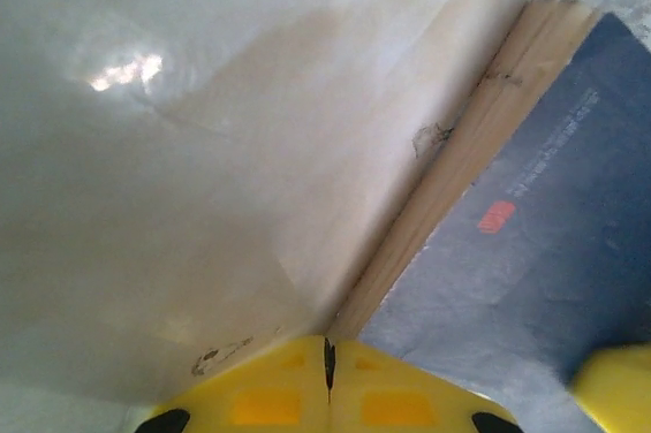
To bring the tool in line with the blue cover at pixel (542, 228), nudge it right.
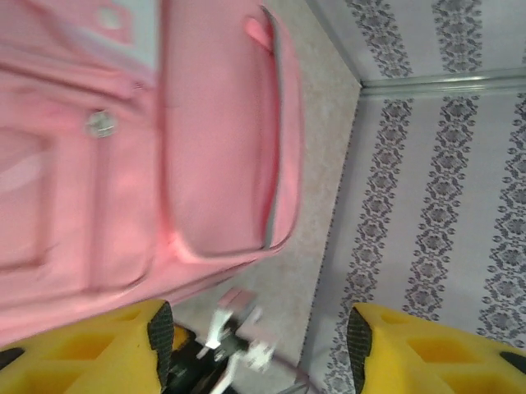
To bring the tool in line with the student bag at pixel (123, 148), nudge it left.
